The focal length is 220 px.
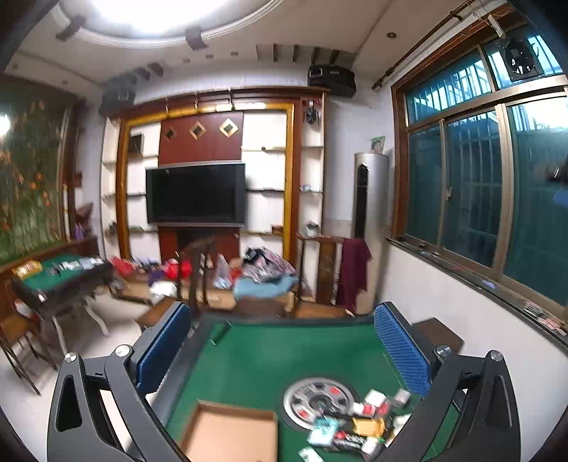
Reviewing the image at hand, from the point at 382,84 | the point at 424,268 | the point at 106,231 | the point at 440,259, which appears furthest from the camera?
the point at 106,231

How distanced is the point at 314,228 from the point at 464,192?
1.556 meters

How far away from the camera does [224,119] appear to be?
2.168 metres

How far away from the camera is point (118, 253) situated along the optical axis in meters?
2.373

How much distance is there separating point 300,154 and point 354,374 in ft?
6.903

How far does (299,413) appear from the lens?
0.436m

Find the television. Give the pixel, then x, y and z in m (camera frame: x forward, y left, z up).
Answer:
[195, 194], at (2.211, 0.950, 0.488)

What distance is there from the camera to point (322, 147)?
214.2 cm

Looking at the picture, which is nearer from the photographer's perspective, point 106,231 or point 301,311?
point 301,311

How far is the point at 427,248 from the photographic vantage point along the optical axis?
5.248ft

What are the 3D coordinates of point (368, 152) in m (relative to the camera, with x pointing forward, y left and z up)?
(1.843, -0.807, 0.814)

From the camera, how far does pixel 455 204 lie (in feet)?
4.267

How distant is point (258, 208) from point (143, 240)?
1.581m

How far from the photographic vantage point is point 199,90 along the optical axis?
2074 mm

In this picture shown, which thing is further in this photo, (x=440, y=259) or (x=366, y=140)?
(x=366, y=140)

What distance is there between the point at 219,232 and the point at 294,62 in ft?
7.478

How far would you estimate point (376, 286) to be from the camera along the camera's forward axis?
217.3cm

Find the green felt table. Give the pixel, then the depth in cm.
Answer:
(284, 355), 68.2 cm

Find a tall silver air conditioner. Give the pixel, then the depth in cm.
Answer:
(369, 227), 201.6 cm

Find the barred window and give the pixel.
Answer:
(479,185)

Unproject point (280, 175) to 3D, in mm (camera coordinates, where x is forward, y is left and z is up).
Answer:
(2328, 33, 698)

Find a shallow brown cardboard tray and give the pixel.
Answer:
(231, 432)
